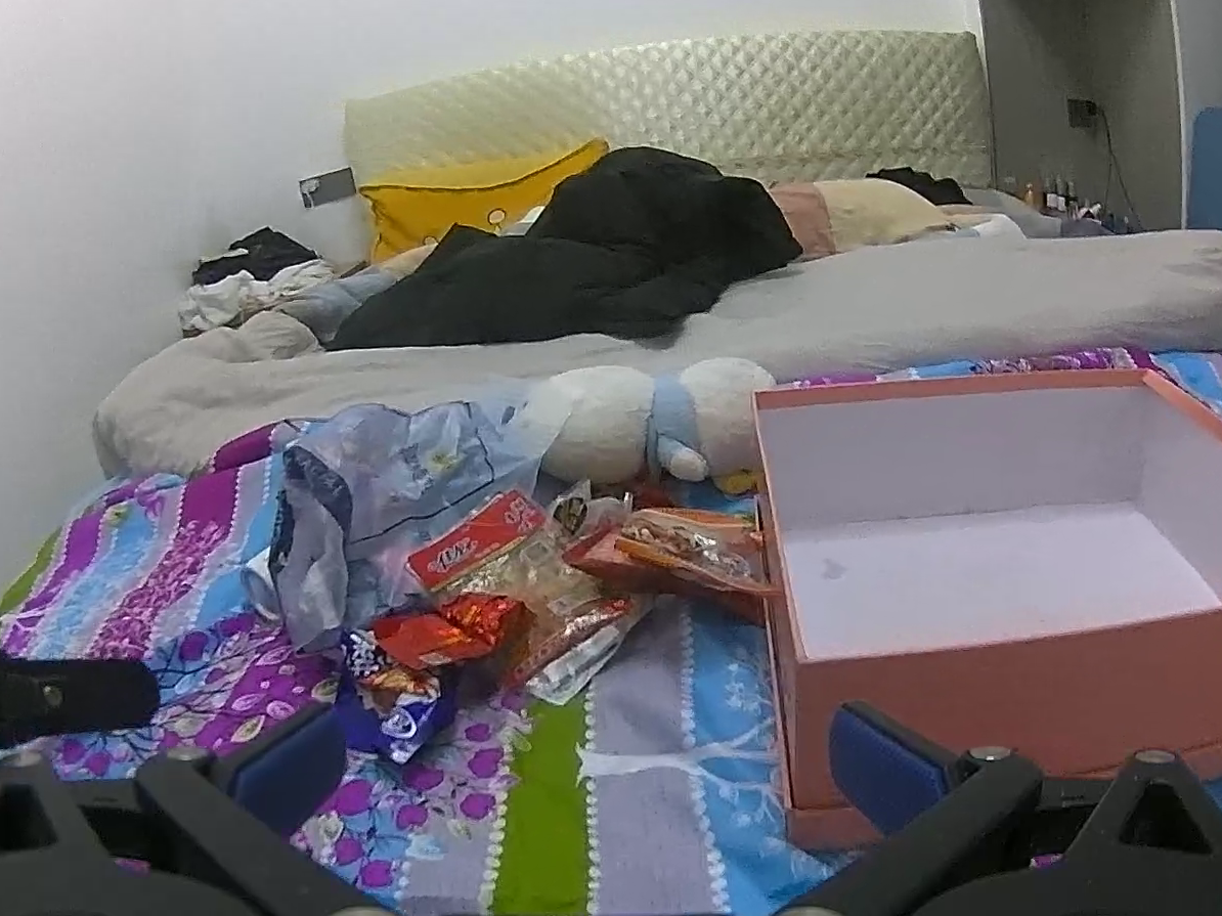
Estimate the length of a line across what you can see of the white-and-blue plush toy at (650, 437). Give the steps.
Actual span ≈ 9.0 cm
Opposite edges: (646, 373), (653, 477)
Apparent span = √((653 - 646)² + (477 - 373)²) = 104 px
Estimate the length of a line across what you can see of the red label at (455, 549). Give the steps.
Actual span ≈ 10.7 cm
Opposite edges: (412, 574), (535, 503)
Apparent span = √((535 - 412)² + (574 - 503)²) = 142 px
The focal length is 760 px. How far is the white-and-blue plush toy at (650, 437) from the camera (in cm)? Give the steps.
Distance = focal length · actual span / apparent span = 760 · 9.0 / 104 = 65.8 cm
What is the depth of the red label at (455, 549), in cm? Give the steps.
Distance = focal length · actual span / apparent span = 760 · 10.7 / 142 = 57.3 cm
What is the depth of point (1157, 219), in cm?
152.8
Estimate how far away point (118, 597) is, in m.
0.637
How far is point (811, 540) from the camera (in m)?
0.563
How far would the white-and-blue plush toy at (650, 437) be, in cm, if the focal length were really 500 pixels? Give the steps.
Distance = focal length · actual span / apparent span = 500 · 9.0 / 104 = 43.3 cm
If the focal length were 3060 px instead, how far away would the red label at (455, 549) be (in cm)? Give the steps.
Distance = focal length · actual span / apparent span = 3060 · 10.7 / 142 = 230.6 cm
